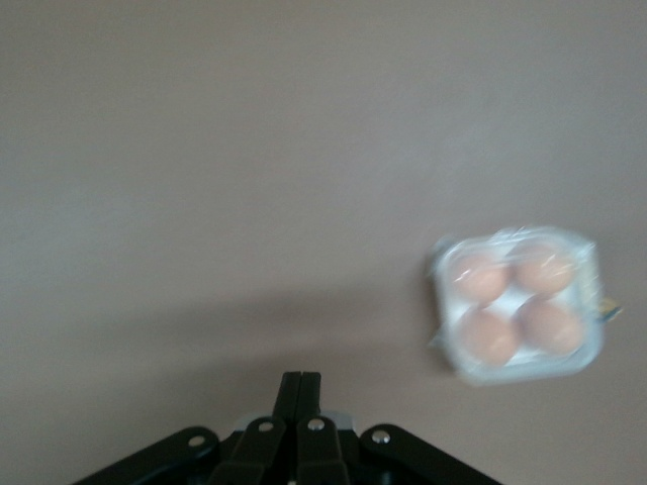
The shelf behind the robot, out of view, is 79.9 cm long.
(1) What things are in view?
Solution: A clear pack of four eggs, a black gripper, a plain surface
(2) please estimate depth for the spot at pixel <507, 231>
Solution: It's about 322 mm away.
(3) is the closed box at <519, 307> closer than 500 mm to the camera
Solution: yep
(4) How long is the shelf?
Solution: The shelf is 79.9 cm long.
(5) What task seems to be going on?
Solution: Probably reaching to pick something up
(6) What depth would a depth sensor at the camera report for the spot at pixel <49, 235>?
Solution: I'd estimate 342 mm.
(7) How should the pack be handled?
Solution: Grip it gently and keep it level, since its contents look fragile.
